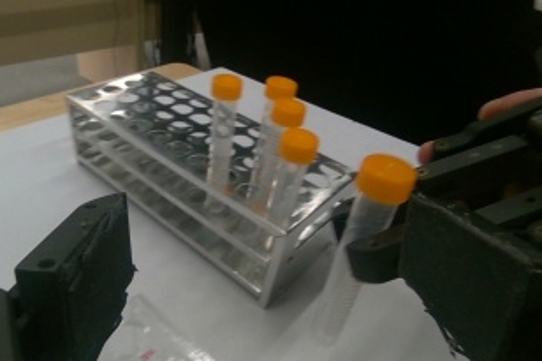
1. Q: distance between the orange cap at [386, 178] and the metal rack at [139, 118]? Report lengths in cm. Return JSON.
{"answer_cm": 23}
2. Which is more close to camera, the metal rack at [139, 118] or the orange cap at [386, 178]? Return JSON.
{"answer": "orange cap"}
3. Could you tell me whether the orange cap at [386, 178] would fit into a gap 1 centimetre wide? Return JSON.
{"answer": false}
